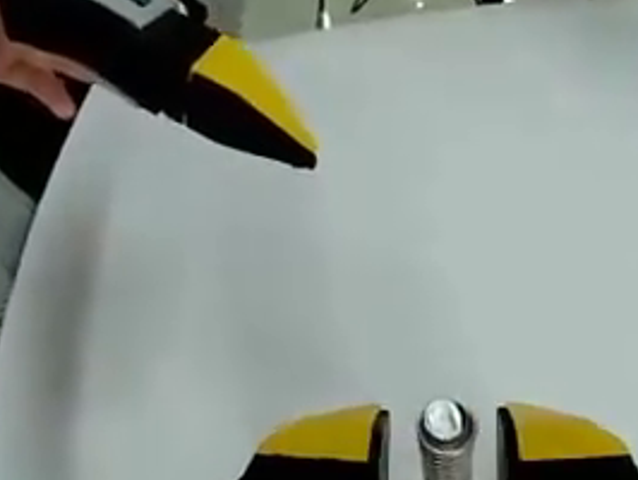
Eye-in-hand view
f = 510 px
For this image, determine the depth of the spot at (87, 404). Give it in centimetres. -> About 21 centimetres
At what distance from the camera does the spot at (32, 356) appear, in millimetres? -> About 232 millimetres
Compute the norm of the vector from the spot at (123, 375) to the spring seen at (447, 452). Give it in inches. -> About 6 inches
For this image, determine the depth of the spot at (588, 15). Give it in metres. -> About 0.38 metres
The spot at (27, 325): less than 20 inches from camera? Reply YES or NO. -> YES
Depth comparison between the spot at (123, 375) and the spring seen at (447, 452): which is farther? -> The spot at (123, 375)
